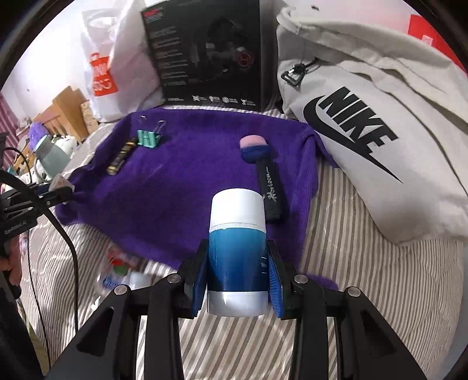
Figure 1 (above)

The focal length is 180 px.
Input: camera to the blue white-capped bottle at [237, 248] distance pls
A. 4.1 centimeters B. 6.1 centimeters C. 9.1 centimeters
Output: C
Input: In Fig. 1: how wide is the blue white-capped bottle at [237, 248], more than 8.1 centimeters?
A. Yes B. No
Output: B
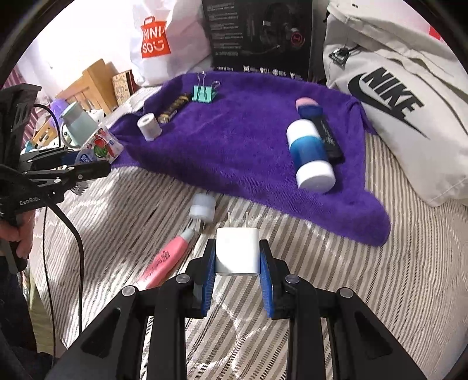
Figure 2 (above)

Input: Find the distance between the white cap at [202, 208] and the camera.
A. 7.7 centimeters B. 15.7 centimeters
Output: B
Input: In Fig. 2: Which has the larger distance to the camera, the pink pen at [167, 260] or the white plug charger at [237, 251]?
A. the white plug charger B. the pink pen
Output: B
